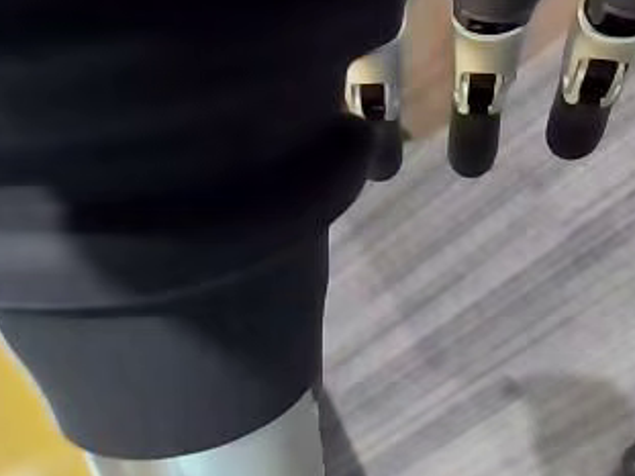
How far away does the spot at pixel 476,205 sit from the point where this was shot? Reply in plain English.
About 0.662 m.
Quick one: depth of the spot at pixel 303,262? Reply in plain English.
Estimated at 0.060 m.
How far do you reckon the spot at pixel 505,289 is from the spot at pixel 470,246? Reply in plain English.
Around 0.062 m.
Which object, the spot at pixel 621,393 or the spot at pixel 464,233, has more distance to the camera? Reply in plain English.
It's the spot at pixel 464,233.
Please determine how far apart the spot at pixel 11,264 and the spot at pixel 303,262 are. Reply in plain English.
Looks like 0.024 m.
